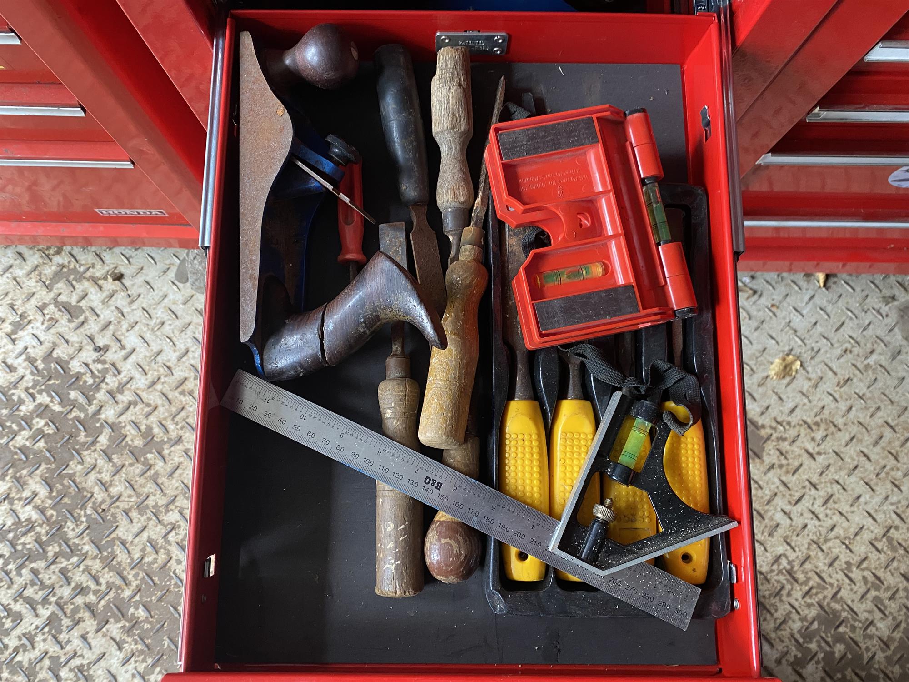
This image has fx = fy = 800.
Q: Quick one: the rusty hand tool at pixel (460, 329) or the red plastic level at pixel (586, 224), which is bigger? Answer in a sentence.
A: my pick is the rusty hand tool
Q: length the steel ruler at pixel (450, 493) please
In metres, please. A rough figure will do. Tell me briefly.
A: Maybe 0.30 m.
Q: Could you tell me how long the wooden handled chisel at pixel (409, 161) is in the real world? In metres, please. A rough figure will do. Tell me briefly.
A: Around 0.17 m, longest side.
